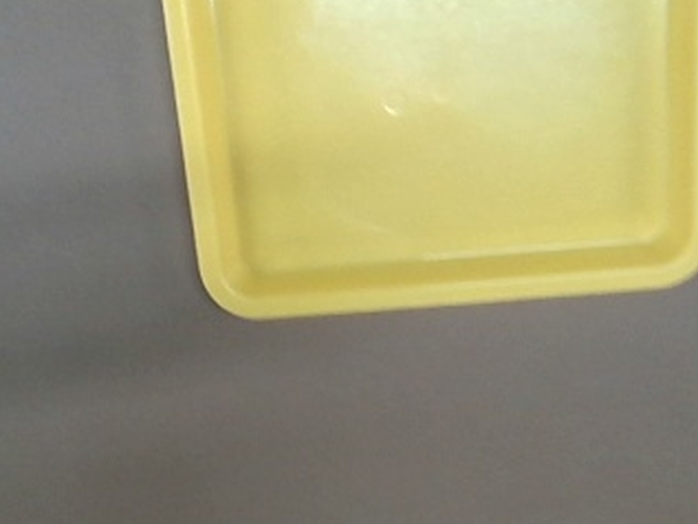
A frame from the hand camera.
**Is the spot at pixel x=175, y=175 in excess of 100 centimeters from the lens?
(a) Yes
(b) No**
(b) No

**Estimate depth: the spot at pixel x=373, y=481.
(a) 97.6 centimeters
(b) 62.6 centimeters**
(b) 62.6 centimeters

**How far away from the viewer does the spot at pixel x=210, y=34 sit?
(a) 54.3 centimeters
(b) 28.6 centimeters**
(a) 54.3 centimeters

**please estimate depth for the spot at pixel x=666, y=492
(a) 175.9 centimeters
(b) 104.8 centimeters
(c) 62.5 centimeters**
(c) 62.5 centimeters

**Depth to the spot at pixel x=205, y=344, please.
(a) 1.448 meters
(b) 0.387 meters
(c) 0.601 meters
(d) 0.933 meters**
(c) 0.601 meters

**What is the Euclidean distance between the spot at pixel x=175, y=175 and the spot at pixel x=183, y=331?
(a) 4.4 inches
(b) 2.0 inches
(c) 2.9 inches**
(a) 4.4 inches

